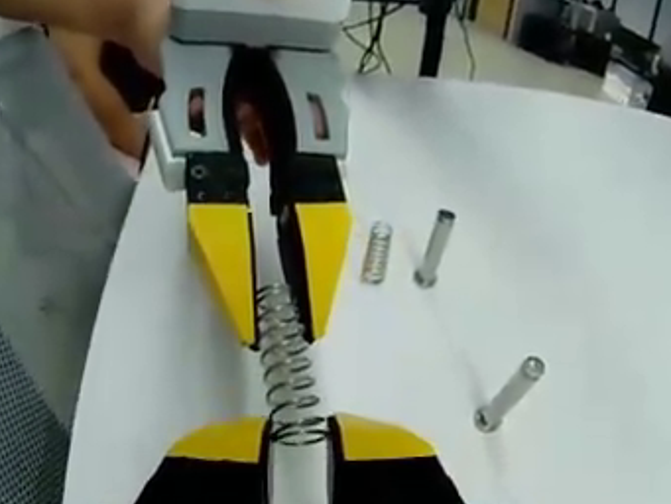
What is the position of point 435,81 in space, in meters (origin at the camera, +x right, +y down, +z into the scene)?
(0.171, -0.276, 0.631)

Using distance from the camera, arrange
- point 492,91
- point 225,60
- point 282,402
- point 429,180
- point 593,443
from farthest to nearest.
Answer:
point 492,91, point 429,180, point 593,443, point 225,60, point 282,402

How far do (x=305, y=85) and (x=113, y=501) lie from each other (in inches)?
8.39

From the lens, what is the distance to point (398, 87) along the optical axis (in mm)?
588

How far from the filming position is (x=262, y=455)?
0.290 feet

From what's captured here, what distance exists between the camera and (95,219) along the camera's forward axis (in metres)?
0.29

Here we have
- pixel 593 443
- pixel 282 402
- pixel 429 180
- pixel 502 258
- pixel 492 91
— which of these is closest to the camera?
pixel 282 402

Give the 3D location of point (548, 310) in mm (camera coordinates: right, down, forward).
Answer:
(159, 44, 279)

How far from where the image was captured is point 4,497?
5.35 inches

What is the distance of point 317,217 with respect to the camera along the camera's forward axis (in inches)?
5.92

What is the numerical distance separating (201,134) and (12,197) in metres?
0.18

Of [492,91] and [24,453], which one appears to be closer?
[24,453]

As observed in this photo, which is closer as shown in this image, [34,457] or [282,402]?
[282,402]

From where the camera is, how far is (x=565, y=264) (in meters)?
0.32

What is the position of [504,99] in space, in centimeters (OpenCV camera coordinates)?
(28.4, -24.5, 61.3)

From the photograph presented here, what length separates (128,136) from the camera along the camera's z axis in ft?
2.45

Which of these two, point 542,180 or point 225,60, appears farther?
point 542,180

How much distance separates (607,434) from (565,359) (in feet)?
0.20

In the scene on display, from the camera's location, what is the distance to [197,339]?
233 millimetres

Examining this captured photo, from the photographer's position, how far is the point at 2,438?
15.3cm

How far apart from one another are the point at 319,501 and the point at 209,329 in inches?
4.75

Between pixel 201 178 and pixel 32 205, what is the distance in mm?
183

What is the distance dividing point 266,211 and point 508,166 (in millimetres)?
282
